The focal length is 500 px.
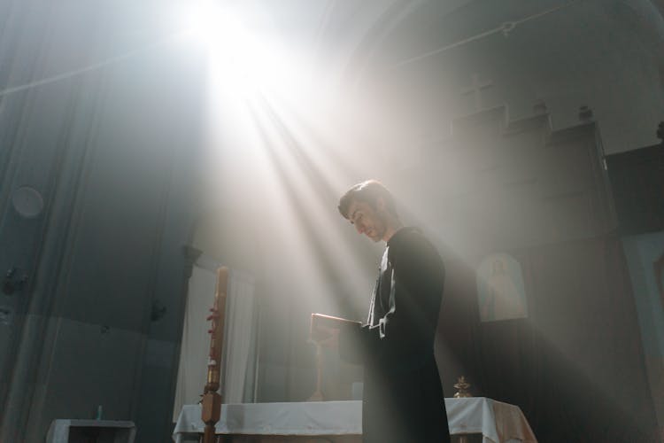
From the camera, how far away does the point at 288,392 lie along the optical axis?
6520 mm

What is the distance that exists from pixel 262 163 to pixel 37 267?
3415 mm

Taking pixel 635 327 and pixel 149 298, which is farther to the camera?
pixel 635 327

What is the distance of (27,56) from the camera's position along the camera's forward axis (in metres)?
4.33

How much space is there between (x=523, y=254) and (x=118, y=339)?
17.0 ft

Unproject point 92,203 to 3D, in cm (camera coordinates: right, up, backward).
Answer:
(-211, 16, -442)

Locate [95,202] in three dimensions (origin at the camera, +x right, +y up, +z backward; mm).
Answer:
(-2099, 169, -4457)

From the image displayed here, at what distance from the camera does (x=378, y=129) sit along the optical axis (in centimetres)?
963

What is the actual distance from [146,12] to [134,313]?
3183 millimetres

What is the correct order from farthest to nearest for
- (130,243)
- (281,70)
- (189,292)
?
(281,70)
(189,292)
(130,243)

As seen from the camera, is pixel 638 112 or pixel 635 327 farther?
pixel 638 112

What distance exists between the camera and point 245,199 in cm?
638

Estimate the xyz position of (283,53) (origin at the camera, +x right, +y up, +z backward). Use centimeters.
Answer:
(-72, 249, -747)

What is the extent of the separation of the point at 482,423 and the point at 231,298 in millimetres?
4418

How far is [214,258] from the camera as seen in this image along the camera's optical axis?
622cm

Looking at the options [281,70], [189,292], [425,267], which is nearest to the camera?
[425,267]

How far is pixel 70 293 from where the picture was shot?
13.3 feet

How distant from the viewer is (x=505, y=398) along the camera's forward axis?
252 inches

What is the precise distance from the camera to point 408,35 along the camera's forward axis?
364 inches

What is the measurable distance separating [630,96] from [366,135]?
4.69m

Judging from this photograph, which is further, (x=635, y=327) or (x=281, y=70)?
(x=281, y=70)

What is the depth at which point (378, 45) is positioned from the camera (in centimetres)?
859

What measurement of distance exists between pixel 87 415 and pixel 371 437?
3.39 meters
